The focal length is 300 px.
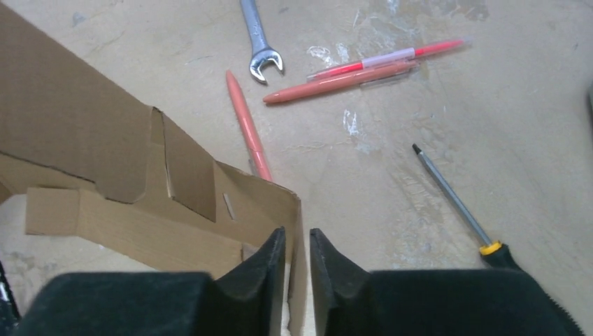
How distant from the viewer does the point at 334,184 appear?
270 millimetres

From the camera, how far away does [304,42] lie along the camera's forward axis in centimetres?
29.9

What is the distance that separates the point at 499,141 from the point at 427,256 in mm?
118

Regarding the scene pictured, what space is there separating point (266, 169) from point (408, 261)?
0.473 ft

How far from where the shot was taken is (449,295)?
0.108 ft

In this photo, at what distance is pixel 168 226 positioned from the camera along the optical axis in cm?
27.6

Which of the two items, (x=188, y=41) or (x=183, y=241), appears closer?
(x=183, y=241)

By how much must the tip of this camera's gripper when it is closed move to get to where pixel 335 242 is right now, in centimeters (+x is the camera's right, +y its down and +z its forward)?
(3.0, 3.4, 11.3)

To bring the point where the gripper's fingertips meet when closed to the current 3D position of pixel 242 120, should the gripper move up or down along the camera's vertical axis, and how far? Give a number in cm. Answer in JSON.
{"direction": "up", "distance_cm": 7.4}

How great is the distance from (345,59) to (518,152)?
17.3cm

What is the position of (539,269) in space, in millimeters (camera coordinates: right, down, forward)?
(189, 78, 239)

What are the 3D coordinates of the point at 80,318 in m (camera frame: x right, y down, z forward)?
(-0.023, 0.015, 0.031)

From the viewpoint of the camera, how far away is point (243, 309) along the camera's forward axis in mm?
46

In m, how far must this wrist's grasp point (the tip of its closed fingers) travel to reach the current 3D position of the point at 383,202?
0.135

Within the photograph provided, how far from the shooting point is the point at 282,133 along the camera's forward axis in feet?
0.932

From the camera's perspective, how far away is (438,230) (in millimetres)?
253

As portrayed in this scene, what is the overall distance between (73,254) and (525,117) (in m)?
0.432

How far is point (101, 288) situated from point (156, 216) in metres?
0.270

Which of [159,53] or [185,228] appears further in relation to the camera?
[159,53]

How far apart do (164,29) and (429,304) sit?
36.8 cm

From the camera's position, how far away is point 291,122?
0.285 meters

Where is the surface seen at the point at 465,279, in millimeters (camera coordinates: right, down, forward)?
(19, 12, 34)

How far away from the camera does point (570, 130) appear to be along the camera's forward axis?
0.256 metres

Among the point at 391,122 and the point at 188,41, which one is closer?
the point at 391,122

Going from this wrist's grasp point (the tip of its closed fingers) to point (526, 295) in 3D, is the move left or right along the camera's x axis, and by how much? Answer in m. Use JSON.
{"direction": "right", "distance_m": 0.027}
